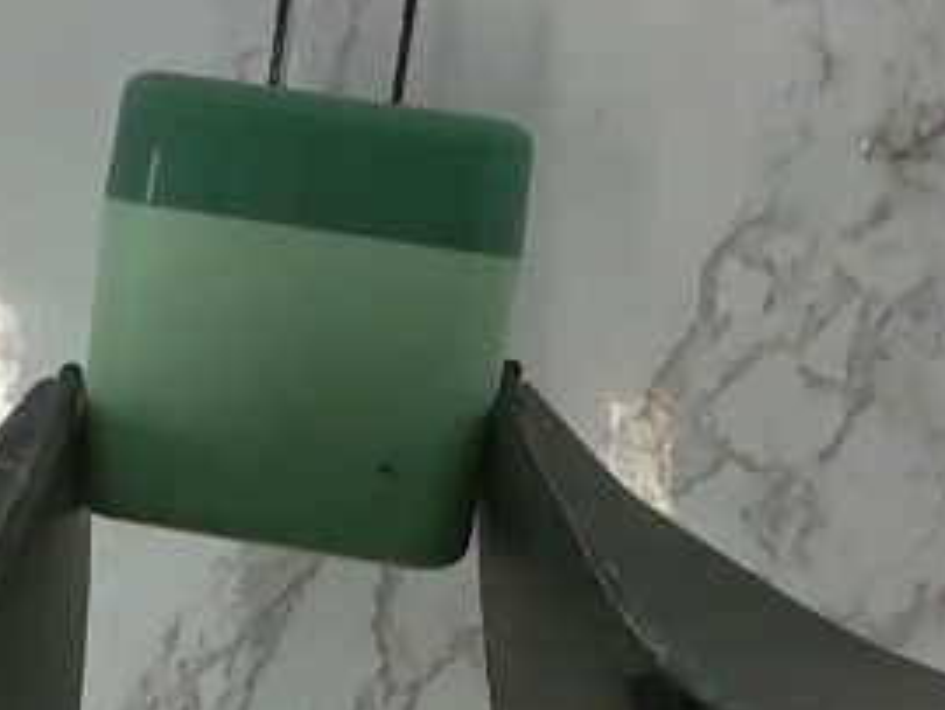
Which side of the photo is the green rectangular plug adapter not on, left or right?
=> right
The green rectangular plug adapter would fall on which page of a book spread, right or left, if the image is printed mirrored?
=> right
